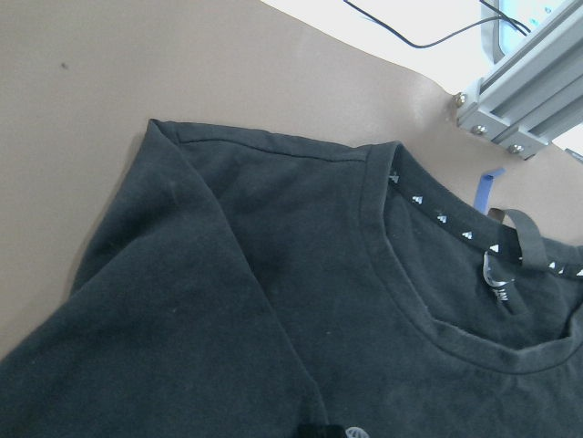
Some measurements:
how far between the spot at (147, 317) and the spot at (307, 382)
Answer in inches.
3.4 in
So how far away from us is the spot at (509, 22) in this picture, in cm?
54.6 cm
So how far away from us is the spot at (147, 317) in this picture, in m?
0.205 m
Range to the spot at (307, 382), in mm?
217 mm
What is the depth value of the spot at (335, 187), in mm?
267 mm
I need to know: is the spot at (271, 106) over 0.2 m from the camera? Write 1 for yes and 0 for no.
1
